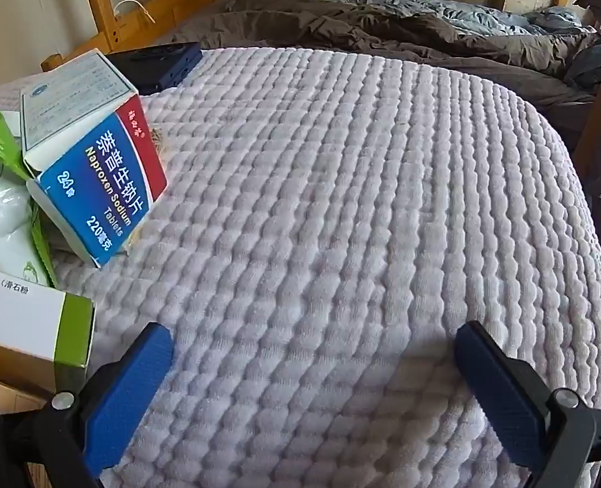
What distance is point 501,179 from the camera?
0.489 feet

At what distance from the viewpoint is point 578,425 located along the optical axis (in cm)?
4.9

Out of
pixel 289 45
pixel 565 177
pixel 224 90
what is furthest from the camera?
pixel 289 45

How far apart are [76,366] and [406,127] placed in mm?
182

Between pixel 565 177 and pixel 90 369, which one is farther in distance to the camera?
pixel 565 177

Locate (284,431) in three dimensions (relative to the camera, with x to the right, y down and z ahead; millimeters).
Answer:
(-5, 59, 96)

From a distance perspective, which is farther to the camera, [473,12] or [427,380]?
[473,12]

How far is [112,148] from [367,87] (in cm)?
15.8

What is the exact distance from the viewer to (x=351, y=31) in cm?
99.5

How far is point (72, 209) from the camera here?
0.292 feet

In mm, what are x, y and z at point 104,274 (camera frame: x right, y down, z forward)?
(-84, 13, 129)

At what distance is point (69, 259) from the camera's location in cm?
13.3

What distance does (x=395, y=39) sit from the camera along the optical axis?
1.02 metres

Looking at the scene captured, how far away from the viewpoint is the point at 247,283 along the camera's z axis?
0.12m

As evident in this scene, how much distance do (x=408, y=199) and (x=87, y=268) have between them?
5.75 inches

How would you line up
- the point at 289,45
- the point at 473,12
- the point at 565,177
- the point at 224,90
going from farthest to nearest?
the point at 473,12 → the point at 289,45 → the point at 224,90 → the point at 565,177

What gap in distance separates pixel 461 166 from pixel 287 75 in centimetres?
12.6

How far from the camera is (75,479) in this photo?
0.04 meters

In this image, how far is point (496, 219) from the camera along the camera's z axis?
136mm

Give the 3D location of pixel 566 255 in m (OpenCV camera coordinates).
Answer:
(0.122, 0.006, 0.123)

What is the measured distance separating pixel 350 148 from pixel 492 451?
14.6 cm

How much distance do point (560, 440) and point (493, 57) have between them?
1.27 m
